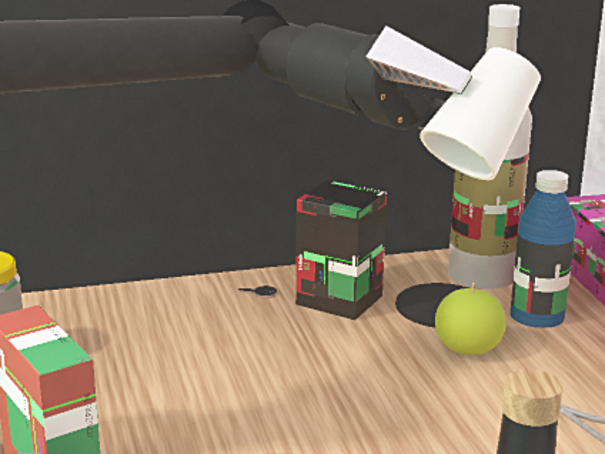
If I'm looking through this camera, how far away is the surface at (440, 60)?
The surface at (440, 60) sits about 0.832 m away.

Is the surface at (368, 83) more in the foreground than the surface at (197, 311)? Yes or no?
Yes

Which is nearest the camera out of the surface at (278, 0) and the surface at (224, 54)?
I'd say the surface at (224, 54).

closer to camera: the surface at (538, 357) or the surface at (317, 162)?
The surface at (538, 357), it seems.

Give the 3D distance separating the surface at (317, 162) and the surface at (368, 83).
About 0.560 m apart.

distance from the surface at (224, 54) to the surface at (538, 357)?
Straight line: 0.427 m.

